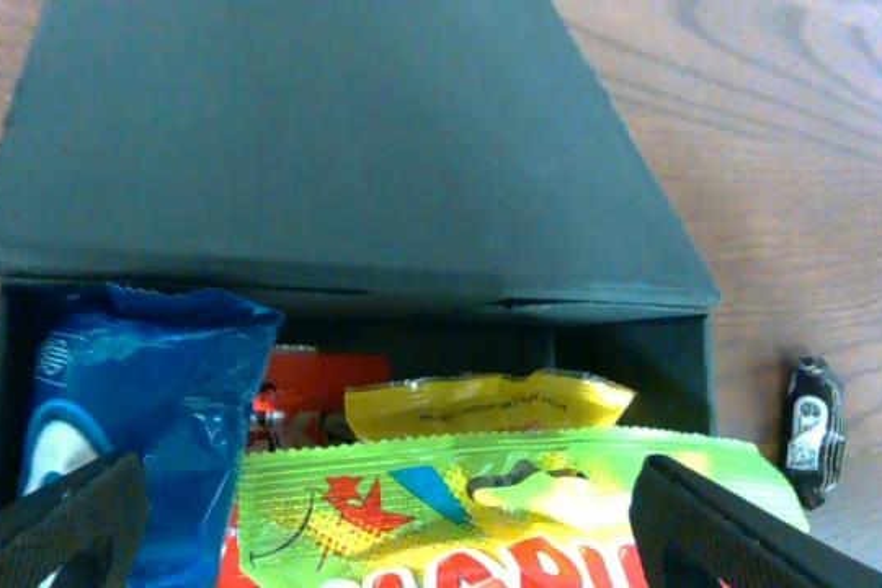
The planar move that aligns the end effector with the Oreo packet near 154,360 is 44 millimeters to the left and 15 millimeters up.
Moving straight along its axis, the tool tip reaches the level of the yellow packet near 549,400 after 70 millimeters.
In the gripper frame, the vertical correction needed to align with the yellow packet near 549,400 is 36 millimeters down.
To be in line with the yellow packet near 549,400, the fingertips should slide 55 millimeters to the right.
